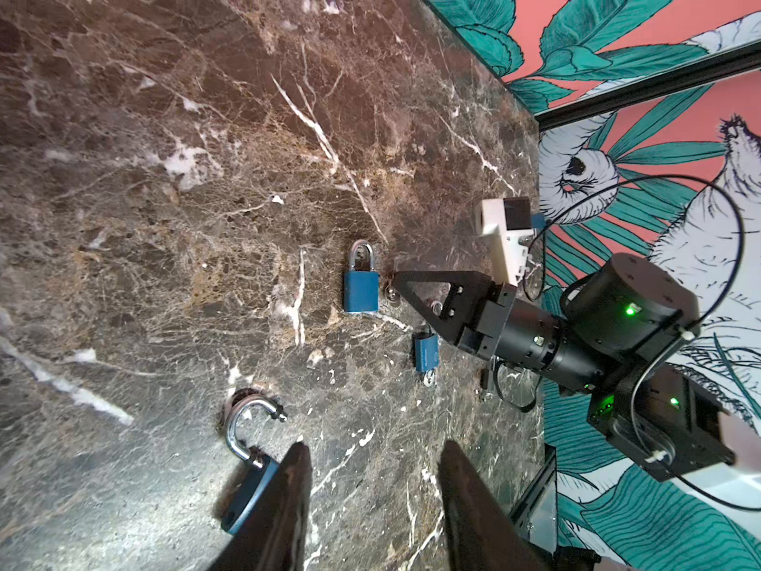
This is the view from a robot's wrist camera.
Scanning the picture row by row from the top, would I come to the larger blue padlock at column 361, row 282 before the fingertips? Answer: Yes.
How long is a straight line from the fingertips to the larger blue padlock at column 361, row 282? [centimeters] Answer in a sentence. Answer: The larger blue padlock at column 361, row 282 sits 20 centimetres from the gripper's fingertips.
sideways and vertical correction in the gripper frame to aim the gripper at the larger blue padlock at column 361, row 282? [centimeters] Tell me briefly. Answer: Shift 1 centimetre to the left and 5 centimetres down.
